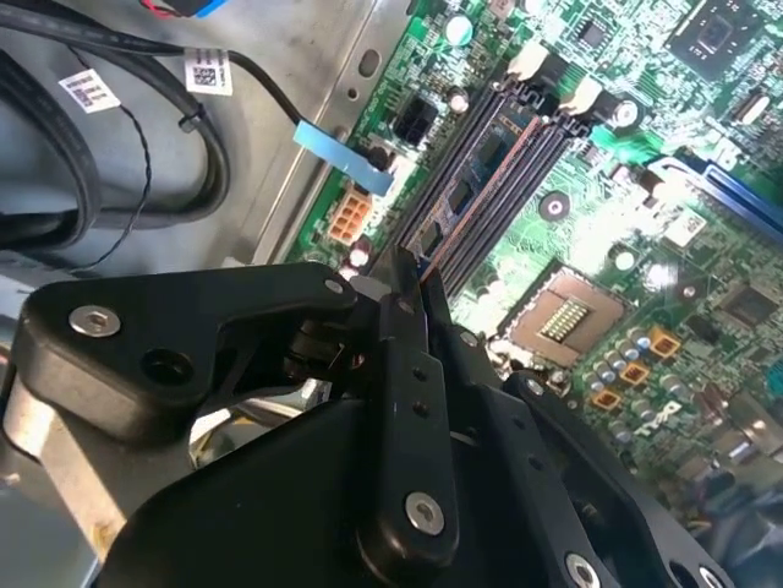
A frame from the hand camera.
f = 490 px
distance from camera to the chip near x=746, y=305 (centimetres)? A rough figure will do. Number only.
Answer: 21
